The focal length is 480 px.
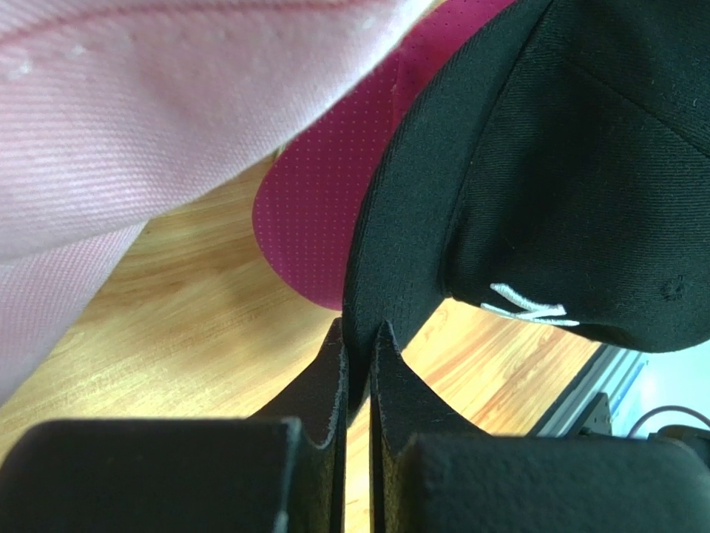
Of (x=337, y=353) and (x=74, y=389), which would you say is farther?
(x=74, y=389)

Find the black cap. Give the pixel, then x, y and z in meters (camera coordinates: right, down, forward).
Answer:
[639,166], at (0.092, -0.032, 0.153)

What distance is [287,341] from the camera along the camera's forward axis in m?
0.275

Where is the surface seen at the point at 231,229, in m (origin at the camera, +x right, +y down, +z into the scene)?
(-0.064, -0.019, 0.251)

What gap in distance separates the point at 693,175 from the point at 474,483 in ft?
0.524

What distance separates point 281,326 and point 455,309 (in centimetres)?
17.2

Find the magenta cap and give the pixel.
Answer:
(316, 221)

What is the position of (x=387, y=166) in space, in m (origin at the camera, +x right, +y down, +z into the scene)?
(0.008, -0.024, 0.118)

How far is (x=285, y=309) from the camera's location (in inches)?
10.82

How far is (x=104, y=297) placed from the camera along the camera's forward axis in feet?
0.684

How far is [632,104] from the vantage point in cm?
14.7

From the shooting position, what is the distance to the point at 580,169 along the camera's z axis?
0.536ft

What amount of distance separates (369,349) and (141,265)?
145 mm

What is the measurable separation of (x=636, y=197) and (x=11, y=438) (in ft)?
0.802

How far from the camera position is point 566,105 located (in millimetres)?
159

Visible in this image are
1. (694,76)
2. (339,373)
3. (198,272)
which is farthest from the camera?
(198,272)

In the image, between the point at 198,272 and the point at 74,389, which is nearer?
the point at 74,389

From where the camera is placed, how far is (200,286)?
239mm

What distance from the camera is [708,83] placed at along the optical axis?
0.138 m
